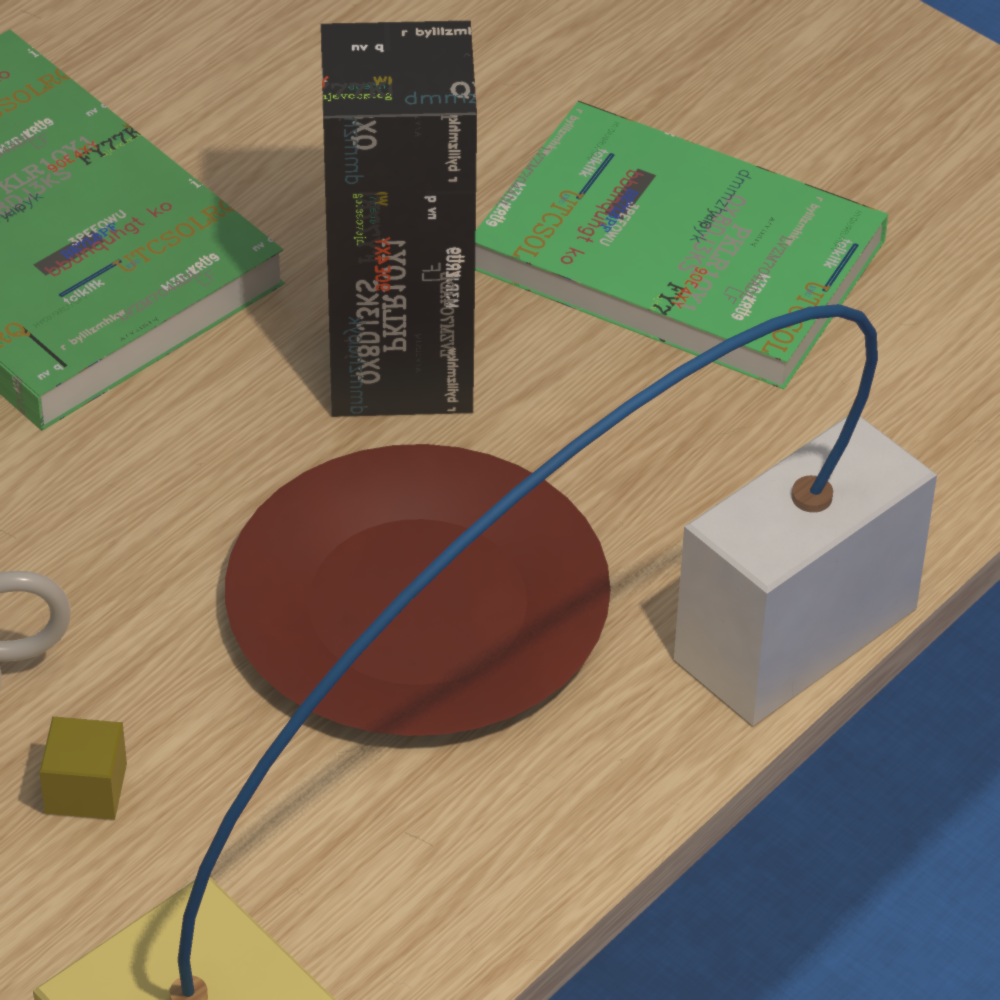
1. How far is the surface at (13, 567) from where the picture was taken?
1.79 m
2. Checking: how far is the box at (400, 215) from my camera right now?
1.76 m
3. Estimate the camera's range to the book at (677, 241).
1.93 m
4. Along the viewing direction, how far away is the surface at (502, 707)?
1.72 m
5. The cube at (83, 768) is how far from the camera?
1.67 m
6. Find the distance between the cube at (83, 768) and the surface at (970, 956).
0.97 m
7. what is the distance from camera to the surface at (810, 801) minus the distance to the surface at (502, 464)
0.74 m
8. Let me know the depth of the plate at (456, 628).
1.77 m
